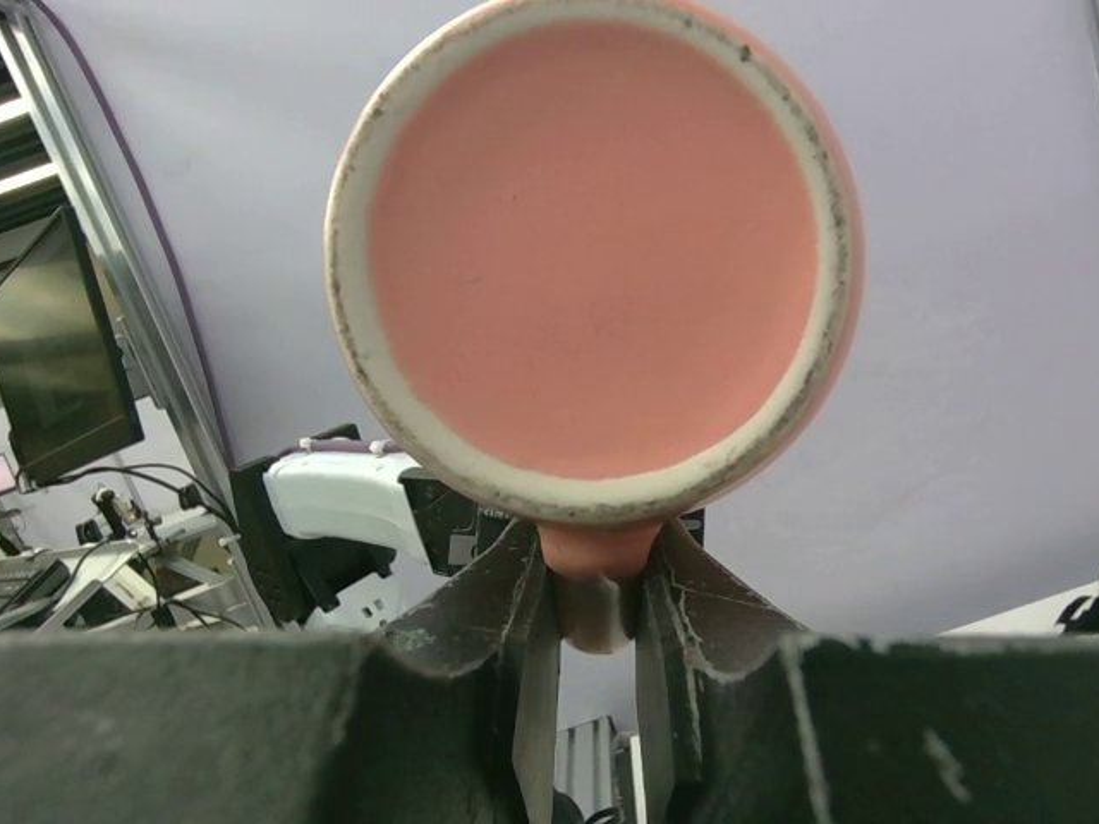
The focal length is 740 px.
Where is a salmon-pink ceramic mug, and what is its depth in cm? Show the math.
Location: (596, 224)
Endpoints: (407, 56), (775, 452)
Apparent size = √((775 - 407)² + (452 - 56)²) = 541 px
True size ≈ 5.8 cm
Depth = focal length × true size / apparent size = 740 × 5.8 / 541 = 7.9 cm
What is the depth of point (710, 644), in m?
0.073
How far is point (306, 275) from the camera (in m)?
0.769
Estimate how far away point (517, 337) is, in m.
0.082
